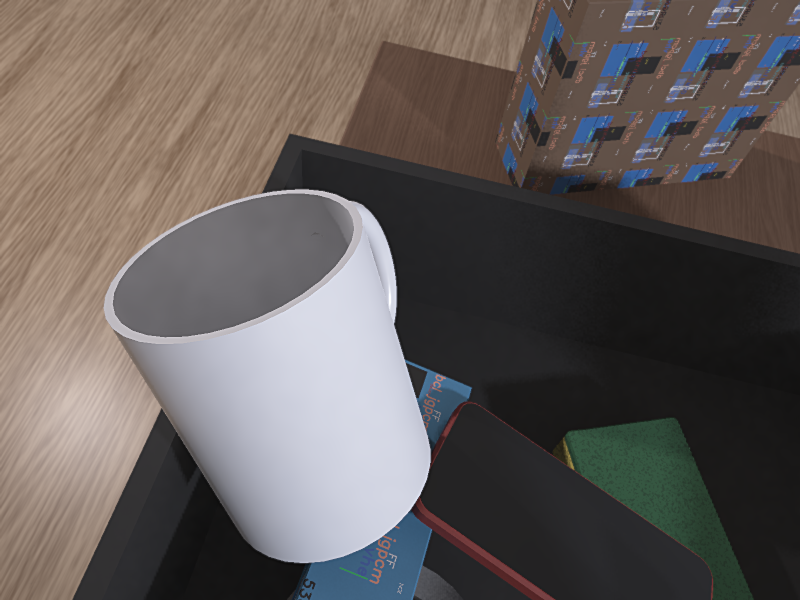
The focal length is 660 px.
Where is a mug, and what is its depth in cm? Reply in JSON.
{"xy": [284, 378], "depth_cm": 19.9}
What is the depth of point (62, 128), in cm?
143.7
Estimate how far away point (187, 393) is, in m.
0.202
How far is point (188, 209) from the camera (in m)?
1.351
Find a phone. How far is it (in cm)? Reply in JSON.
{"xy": [546, 520], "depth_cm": 29.0}
